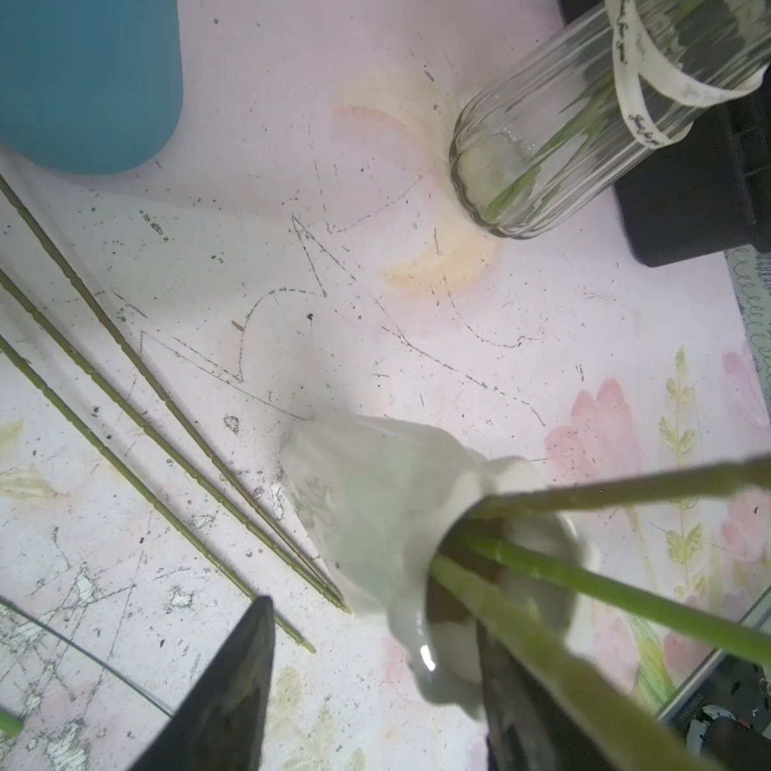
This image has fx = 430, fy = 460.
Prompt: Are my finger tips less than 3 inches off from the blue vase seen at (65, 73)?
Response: No

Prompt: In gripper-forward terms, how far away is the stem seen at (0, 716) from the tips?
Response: 1.8 inches

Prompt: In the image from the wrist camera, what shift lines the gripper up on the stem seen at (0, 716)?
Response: 6.6 inches left and 5.0 inches down

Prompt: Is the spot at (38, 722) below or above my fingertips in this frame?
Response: Below

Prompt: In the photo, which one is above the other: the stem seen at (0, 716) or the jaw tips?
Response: The jaw tips

